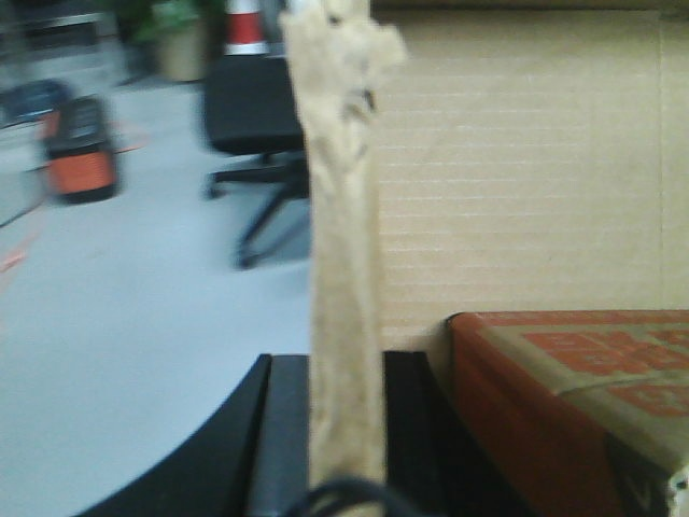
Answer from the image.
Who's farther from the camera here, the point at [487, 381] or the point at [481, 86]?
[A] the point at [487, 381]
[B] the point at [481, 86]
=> [B]
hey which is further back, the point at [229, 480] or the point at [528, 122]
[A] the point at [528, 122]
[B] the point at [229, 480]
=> [A]
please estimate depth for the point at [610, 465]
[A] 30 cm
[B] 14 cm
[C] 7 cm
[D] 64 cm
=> [B]
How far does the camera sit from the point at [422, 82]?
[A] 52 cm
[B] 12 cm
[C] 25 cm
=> [C]
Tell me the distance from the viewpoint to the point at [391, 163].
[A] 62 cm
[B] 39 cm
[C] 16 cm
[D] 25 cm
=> [D]
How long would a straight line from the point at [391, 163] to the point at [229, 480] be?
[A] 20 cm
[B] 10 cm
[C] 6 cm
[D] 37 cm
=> [A]
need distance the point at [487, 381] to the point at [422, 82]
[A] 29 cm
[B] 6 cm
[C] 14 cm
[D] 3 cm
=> [C]
